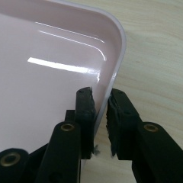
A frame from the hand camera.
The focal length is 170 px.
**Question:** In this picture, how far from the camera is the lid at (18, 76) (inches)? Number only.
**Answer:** 7

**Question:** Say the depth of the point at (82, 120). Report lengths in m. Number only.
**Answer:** 0.08

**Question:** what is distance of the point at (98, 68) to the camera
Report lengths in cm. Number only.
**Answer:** 16

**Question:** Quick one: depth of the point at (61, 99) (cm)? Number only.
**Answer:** 17

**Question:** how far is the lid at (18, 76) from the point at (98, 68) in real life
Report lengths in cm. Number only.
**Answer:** 9

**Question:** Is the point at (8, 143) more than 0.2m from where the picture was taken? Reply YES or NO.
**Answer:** NO

